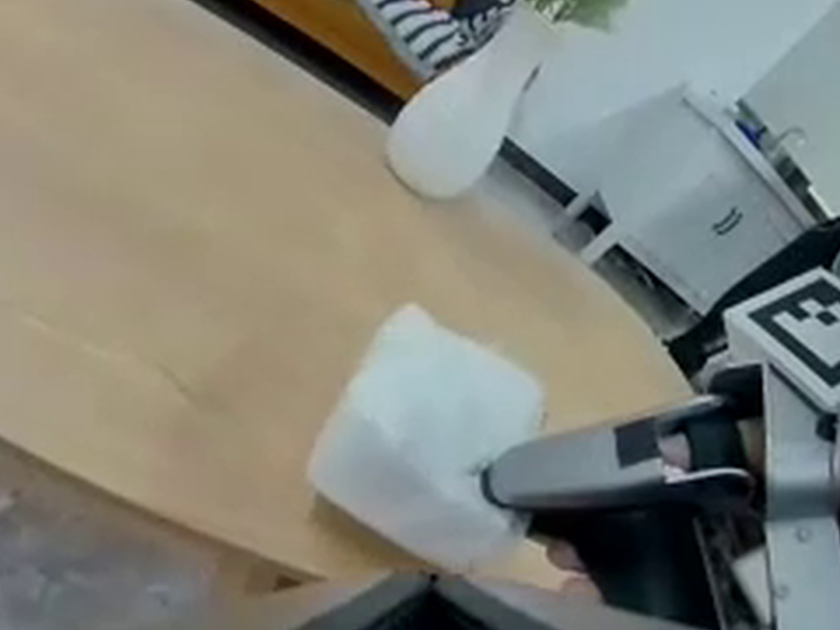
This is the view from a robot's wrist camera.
Q: Length of the white vase at (446,141)? Measure in cm.
A: 19.4 centimeters
Q: How broad is the white vase at (446,141)? Measure in cm.
A: 7.8 centimeters
Q: Which is nearer in depth, the white plastic packet at (432,407) or the white vase at (446,141)?
A: The white plastic packet
